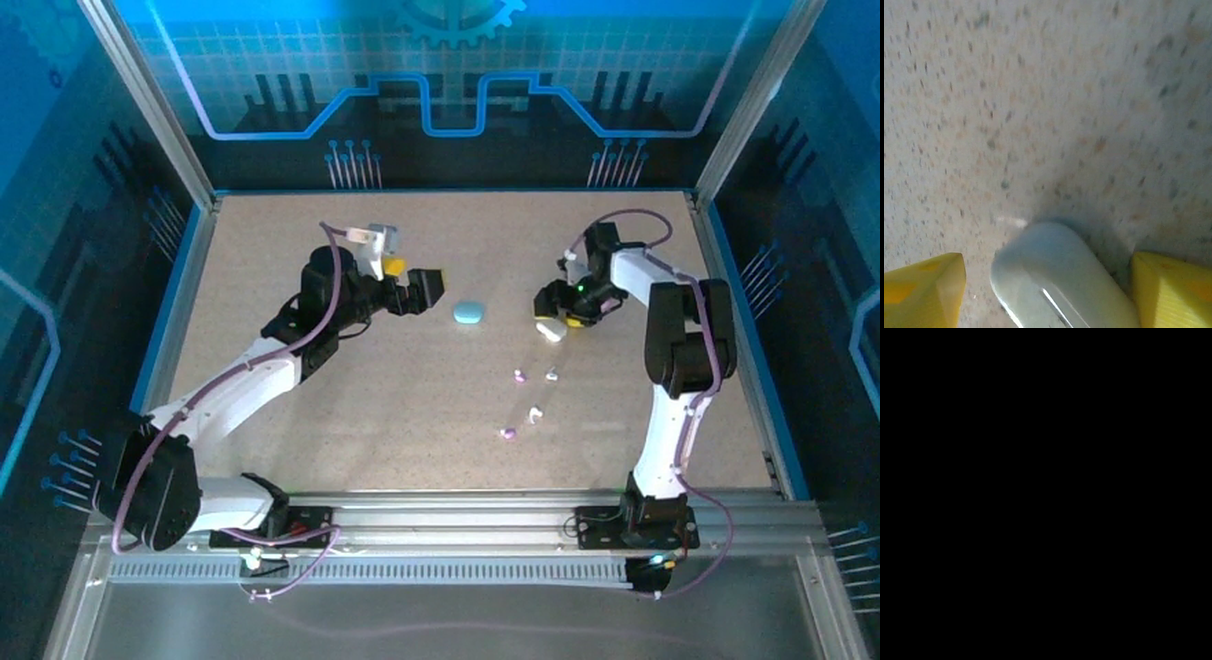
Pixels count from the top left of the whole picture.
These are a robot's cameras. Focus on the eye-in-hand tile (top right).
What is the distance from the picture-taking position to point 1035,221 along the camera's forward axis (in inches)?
4.20

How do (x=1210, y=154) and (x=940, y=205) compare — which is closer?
(x=1210, y=154)

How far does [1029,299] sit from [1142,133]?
7.2cm

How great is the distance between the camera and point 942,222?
134mm

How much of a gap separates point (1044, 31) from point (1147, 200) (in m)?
0.062

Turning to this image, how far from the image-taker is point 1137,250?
9.1 centimetres

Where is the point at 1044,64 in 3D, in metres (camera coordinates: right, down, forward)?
(-0.001, -0.032, 0.087)

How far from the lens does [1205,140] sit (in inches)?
2.87

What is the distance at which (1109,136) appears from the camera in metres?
0.084

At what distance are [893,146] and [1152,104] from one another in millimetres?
124

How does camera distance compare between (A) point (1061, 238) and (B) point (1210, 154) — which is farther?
(A) point (1061, 238)

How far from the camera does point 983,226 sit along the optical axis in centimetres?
12.1

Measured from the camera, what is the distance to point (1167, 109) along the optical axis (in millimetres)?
75

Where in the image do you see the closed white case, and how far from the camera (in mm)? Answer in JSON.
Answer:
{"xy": [1055, 280], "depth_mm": 93}

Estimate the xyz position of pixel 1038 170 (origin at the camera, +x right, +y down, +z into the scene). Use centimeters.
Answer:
(-0.4, 0.2, 10.0)

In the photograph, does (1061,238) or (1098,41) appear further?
(1061,238)

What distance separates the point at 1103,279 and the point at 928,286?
0.058 metres

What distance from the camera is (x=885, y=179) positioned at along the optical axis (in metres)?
0.146
